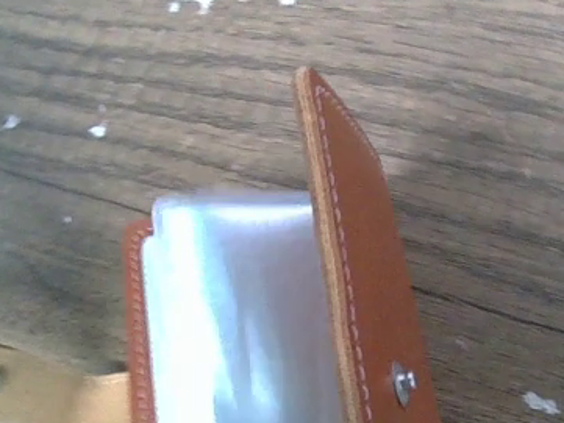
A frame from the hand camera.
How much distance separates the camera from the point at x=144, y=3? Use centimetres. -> ~21.8 centimetres.
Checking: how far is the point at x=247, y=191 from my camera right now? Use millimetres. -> ~188 millimetres.
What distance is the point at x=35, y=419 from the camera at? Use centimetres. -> ~16.3 centimetres.
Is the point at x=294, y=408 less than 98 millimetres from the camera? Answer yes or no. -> No.
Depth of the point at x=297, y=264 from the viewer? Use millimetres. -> ~152 millimetres.
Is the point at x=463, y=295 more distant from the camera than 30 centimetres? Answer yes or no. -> No.
